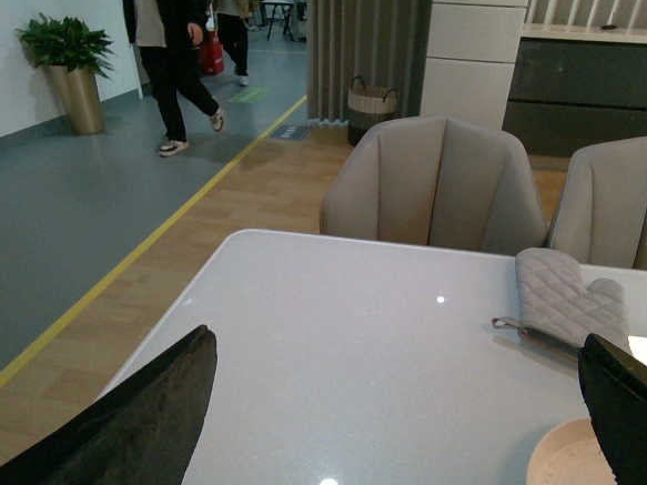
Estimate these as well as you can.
the plate at 570,477 left-right relation to gripper:
right
axial distance tip to the plate at 570,477:
7 inches
the plate at 570,477 vertical offset from gripper line, gripper frame:
13 inches down
